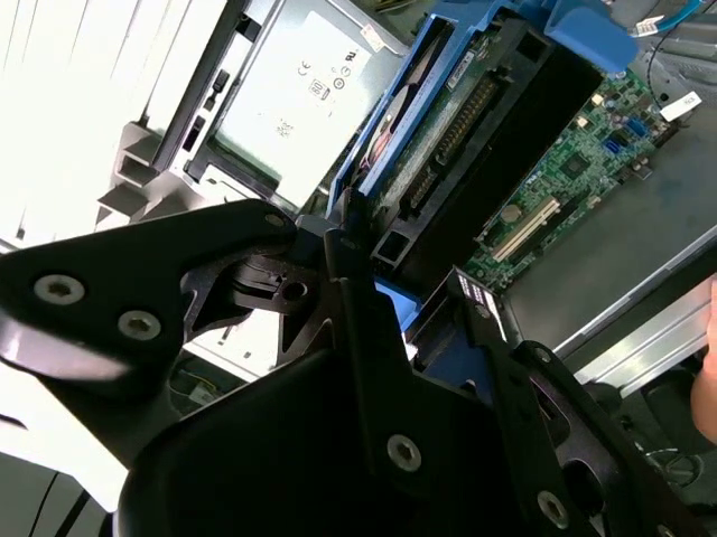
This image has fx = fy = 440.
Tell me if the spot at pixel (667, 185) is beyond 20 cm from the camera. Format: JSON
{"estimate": true}
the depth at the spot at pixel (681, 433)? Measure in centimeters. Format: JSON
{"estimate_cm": 77.3}
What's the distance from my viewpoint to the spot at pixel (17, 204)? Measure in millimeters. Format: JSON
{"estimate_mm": 516}
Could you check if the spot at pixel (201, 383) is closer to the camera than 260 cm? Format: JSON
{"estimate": true}
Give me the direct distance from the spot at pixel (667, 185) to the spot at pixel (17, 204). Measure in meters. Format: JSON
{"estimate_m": 0.683}
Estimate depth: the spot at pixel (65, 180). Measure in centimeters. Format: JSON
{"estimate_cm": 49.6}
